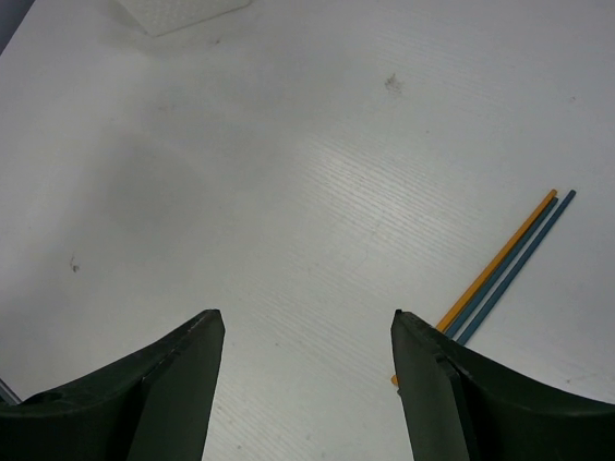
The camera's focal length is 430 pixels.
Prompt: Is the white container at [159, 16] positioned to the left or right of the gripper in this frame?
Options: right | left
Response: left

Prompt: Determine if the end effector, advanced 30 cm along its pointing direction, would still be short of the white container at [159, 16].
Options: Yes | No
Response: Yes

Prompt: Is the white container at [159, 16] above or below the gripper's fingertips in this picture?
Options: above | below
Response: above

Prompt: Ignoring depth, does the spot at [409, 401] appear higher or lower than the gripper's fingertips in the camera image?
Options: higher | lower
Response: lower

